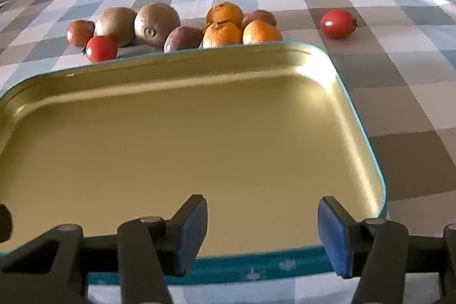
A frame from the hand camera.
Suppose someone mistakenly exchanged the positions of the dark fruit at <184, 37> and the tomato at <338, 23>. Would the tomato at <338, 23> end up on the right or left of the dark fruit at <184, 37> from this camera's view?
Answer: left
If tape were laid horizontally from the left edge of the picture, which would it reach only using more tape, the tomato at <338, 23> or the dark fruit at <184, 37>?
Answer: the tomato
